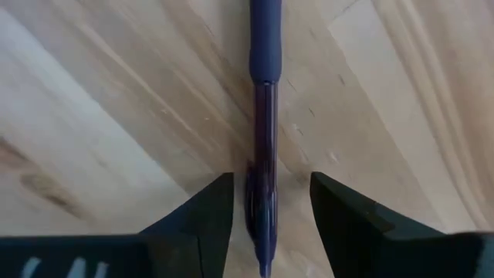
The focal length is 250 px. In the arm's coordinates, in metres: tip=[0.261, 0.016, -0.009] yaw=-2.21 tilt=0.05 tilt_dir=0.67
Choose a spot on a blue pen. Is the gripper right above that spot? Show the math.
Blue pen: at (261, 199)
Where the gripper would land: (276, 182)
Gap right in the picture ≈ -0.006 m
Gap up in the picture ≈ -0.007 m
Picture right, in the arm's axes = (cos(yaw), sin(yaw)) = (cos(-2.21), sin(-2.21)) = (-0.597, -0.803)
Picture up, in the arm's axes = (-sin(yaw), cos(yaw)) = (0.803, -0.597)
Move = gap right × picture right + gap up × picture up = -0.006 × (-0.597, -0.803) + (-0.007) × (0.803, -0.597) = (-0.002, 0.009) m
New position = tip + move = (0.261, 0.016) + (-0.002, 0.009) = (0.259, 0.025) m
Length of the move = √((-0.002)² + 0.009²) = 0.009 m
Lined up (within 0.02 m)? 0.009 < 0.02, so yes
